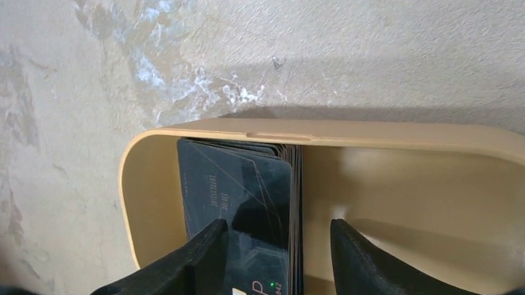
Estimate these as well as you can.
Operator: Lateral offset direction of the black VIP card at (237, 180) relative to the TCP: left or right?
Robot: Left.
